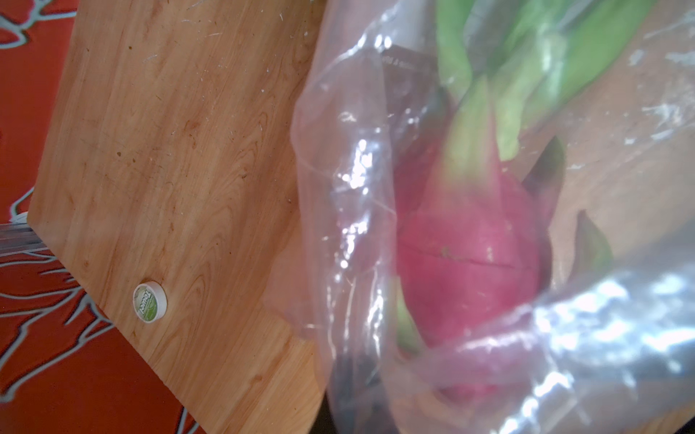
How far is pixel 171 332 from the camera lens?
303 millimetres

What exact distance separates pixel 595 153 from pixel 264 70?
0.270m

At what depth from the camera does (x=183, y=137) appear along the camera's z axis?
0.277 m

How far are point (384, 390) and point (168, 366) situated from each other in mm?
370

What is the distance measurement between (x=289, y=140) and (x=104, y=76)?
0.288 m

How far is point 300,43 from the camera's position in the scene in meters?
0.225

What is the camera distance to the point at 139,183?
0.997 ft

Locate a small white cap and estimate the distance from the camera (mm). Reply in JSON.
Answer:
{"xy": [151, 302], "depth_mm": 295}

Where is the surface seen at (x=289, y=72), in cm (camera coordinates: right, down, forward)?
(-5.9, -12.2, 23.0)

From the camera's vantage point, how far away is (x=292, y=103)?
23.1 cm

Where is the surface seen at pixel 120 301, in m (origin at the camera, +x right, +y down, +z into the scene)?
(-0.314, 0.117, 0.330)

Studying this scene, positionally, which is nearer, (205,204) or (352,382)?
(352,382)

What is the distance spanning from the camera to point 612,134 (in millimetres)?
149

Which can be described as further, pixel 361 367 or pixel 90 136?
pixel 90 136

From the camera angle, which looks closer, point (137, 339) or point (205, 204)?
point (205, 204)

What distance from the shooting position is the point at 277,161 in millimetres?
240

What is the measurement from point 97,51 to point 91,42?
0.016m

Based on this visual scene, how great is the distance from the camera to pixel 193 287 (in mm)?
287
